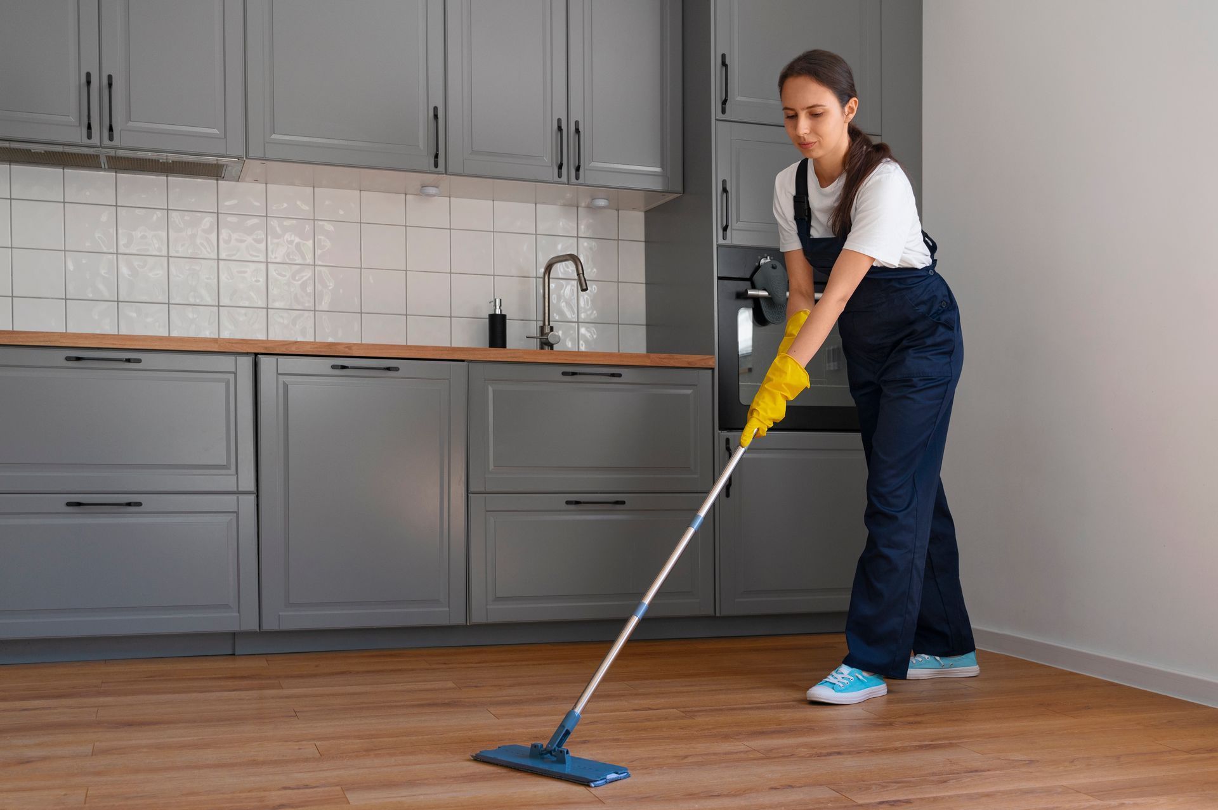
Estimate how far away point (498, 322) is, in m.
3.488
